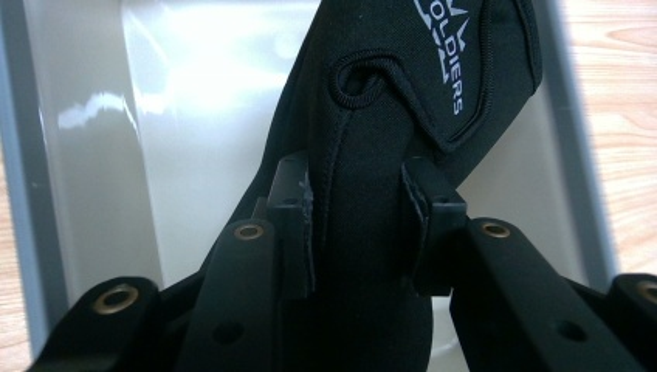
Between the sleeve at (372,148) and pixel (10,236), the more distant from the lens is pixel (10,236).
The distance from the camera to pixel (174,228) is 184mm.
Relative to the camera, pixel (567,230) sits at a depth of 233mm.
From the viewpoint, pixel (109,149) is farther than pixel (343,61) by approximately 90mm.
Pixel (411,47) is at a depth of 85mm.
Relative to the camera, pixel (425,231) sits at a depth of 80mm.
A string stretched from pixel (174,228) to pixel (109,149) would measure 52mm.
